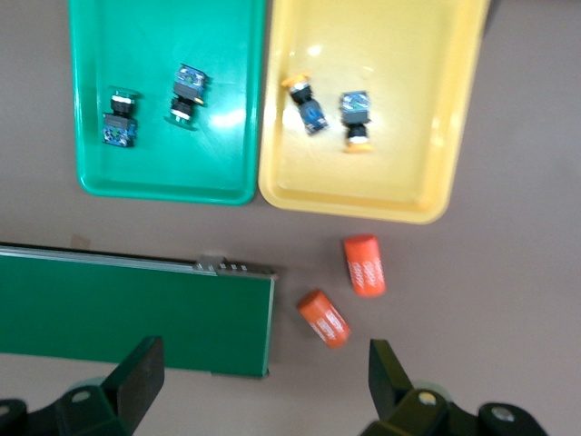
Input: Work out which of the spot at pixel x=420, y=394 and the spot at pixel x=96, y=180 is closer to the camera. Answer in a sentence.
Output: Between the spot at pixel x=420, y=394 and the spot at pixel x=96, y=180, the one that comes first in depth is the spot at pixel x=420, y=394.
Input: what is distance of the spot at pixel x=555, y=414 to the camera
Answer in a sentence.
Output: As far as I can tell, the spot at pixel x=555, y=414 is 58.5 centimetres from the camera.
Input: Tell me if the spot at pixel x=228, y=237 is nearer to the camera than 100 centimetres. Yes or no?
Output: yes
Input: What's the distance to the spot at pixel x=171, y=412 from the camera position? Answer in a sentence.
Output: The depth of the spot at pixel x=171, y=412 is 59.7 centimetres.
Input: How long would a straight line from the spot at pixel x=231, y=329 to the spot at pixel x=555, y=414 be? Answer in a sentence.
Output: The distance of the spot at pixel x=231, y=329 from the spot at pixel x=555, y=414 is about 56.1 centimetres.
Input: In this picture, how far from the camera is the spot at pixel x=231, y=329? Answer in a sentence.
Output: Relative to the camera, the spot at pixel x=231, y=329 sits at a depth of 49.0 centimetres.
Input: What's the length of the vector from the spot at pixel x=251, y=171 to the spot at pixel x=420, y=394? Answer in a sentence.
Output: Between the spot at pixel x=251, y=171 and the spot at pixel x=420, y=394, the distance is 41.6 centimetres.
Input: At what distance from the camera does the spot at pixel x=251, y=171 appear? Answer in a sentence.
Output: The z-distance from the camera to the spot at pixel x=251, y=171 is 49.2 centimetres.
